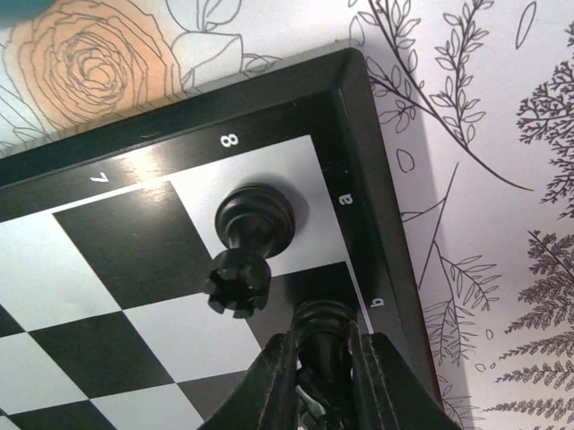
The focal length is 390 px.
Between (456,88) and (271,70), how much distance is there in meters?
0.043

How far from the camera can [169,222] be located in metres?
0.094

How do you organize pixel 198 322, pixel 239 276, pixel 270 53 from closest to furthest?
pixel 239 276 < pixel 270 53 < pixel 198 322

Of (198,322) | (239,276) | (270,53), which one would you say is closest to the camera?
(239,276)

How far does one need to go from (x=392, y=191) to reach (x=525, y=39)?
0.044 m

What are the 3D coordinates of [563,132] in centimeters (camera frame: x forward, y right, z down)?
(8.8, 6.8, -2.0)

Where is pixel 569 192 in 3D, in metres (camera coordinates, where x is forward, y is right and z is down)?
(0.096, 0.076, -0.006)

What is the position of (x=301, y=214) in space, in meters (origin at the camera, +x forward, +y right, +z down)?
(0.089, 0.004, 0.000)

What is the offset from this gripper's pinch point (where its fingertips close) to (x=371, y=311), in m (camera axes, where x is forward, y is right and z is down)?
(0.007, 0.012, -0.009)

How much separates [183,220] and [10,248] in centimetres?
4.7

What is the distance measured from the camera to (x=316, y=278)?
9.7 centimetres

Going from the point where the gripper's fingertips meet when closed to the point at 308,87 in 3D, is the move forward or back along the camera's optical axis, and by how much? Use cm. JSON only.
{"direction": "back", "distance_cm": 1.9}

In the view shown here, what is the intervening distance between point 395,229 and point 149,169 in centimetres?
5.7

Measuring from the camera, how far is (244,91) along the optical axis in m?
0.078

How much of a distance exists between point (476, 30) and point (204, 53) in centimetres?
6.1

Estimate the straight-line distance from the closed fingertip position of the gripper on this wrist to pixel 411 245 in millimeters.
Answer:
39

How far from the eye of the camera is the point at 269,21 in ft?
0.278

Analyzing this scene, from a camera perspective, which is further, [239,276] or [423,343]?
[423,343]

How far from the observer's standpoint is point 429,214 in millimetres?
103

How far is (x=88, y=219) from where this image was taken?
96 millimetres

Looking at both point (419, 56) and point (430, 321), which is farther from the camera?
point (430, 321)

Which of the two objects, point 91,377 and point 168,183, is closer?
point 168,183

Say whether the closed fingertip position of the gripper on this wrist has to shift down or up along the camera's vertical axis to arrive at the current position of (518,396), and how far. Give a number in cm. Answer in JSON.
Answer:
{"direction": "down", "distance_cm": 3.4}

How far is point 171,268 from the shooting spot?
101 mm

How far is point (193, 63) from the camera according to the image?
9.1 cm

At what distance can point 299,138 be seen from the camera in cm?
8.0
